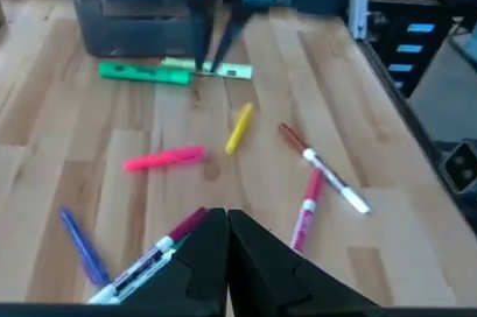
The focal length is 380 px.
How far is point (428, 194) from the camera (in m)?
0.392
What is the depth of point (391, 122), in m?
0.471
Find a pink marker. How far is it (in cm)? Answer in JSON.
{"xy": [304, 220], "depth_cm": 34.8}
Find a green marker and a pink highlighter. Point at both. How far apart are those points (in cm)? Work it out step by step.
Green marker: pixel (116, 71), depth: about 48.6 cm
Pink highlighter: pixel (190, 154), depth: about 39.9 cm
Offset in the image plane: about 14.6 cm
Depth offset = 48.6 - 39.9 = 8.7 cm
Total distance = sqrt(offset in the image plane^2 + depth offset^2) = sqrt(14.6^2 + 8.7^2) = 17.0 cm
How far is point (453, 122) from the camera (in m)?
1.951
